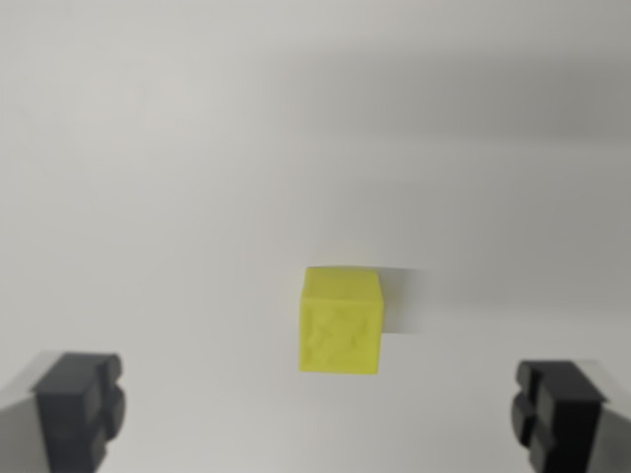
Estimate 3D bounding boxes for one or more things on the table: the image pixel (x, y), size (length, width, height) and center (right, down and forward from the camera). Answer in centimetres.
1. yellow cube: [342, 308]; [5.5, 5.3, 5.6]; [1.8, 5.7, 35.5] cm

